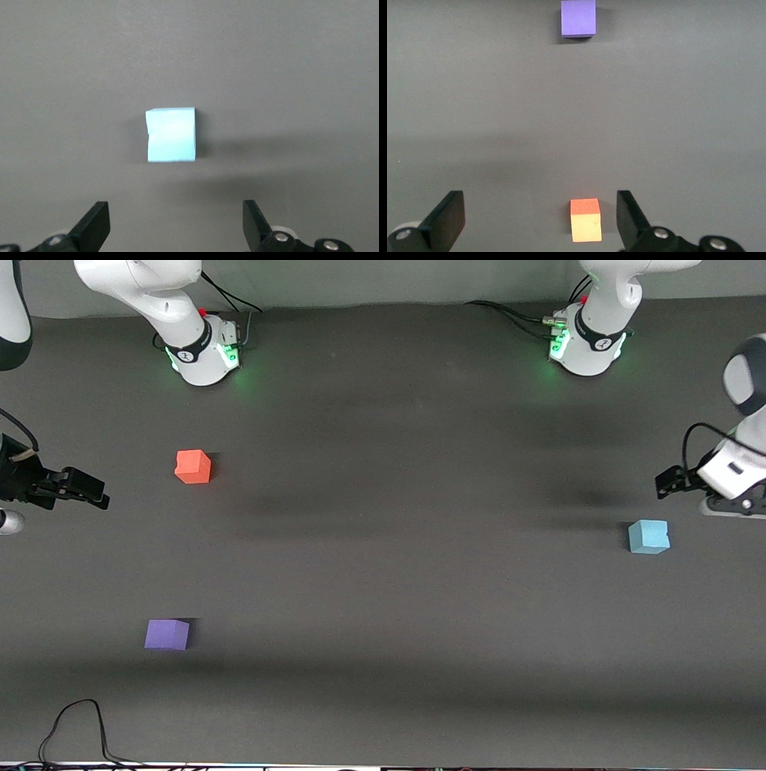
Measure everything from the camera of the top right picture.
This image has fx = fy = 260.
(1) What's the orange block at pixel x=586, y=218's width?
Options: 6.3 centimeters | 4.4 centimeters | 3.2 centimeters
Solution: 6.3 centimeters
